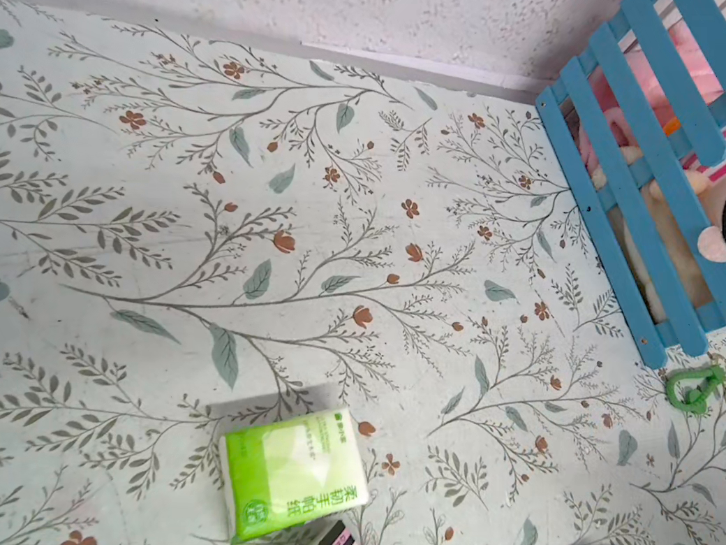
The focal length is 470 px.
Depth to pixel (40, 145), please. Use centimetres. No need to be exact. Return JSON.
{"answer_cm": 32}
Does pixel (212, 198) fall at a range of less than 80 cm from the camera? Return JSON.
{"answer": true}
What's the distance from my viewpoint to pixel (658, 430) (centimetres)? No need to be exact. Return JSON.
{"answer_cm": 40}
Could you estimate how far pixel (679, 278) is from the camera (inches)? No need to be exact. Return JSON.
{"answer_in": 16}
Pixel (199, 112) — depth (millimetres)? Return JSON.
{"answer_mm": 370}
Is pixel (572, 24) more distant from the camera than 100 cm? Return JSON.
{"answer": false}
